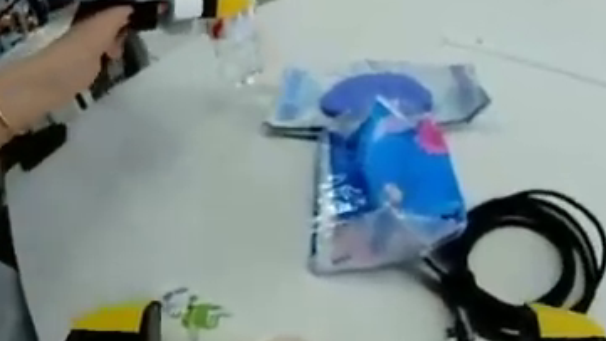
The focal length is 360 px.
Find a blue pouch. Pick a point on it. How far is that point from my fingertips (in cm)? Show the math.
Where the fingertips would meet: at (360, 295), depth ≈ 12.8 cm
Blue pouch: at (366, 220), depth ≈ 19.8 cm
Ahead = object depth - fingertip depth = 19.8 - 12.8 = 7.0 cm
Right of the fingertips ≈ 0.9 cm
Down from the fingertips ≈ -1.6 cm
Distance = sqrt(ahead^2 + right^2 + down^2) = sqrt(7.0^2 + 0.9^2 + (-1.6)^2) = 7.2 cm
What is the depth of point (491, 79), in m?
0.37
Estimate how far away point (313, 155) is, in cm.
31.7
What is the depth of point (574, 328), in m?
0.07
